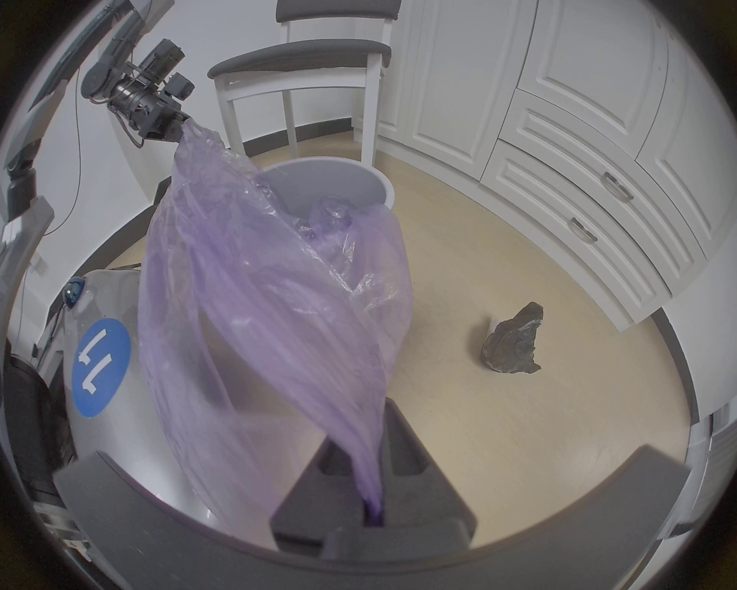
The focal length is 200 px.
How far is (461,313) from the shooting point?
0.421 m

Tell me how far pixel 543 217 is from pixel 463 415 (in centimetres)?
67.3

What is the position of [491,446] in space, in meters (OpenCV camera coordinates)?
(0.223, 0.275, 0.273)

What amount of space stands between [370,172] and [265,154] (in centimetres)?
101.8

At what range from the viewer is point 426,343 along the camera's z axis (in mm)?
379

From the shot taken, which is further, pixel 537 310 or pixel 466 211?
pixel 466 211

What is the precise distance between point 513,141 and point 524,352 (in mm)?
661

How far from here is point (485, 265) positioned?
1.672 feet

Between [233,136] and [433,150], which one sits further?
[433,150]

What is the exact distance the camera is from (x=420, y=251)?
51.7cm

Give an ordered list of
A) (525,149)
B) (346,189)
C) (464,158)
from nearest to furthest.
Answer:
1. (346,189)
2. (525,149)
3. (464,158)

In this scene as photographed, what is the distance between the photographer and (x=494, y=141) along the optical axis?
1.627 ft

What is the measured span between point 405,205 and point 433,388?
1.841 ft

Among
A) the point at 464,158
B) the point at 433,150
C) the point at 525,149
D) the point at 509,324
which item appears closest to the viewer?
the point at 509,324

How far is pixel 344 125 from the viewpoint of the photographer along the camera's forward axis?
106.8cm

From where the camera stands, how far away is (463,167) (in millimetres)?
649

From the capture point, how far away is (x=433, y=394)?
0.327m

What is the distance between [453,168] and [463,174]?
53 millimetres

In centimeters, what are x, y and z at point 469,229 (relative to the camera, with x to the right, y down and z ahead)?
(33.1, -21.8, 59.5)

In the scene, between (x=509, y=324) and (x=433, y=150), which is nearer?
(x=509, y=324)

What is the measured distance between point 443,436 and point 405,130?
1.064 m

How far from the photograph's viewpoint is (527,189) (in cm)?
50.9

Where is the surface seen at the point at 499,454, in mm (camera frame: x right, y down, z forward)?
(240, 291, 264)
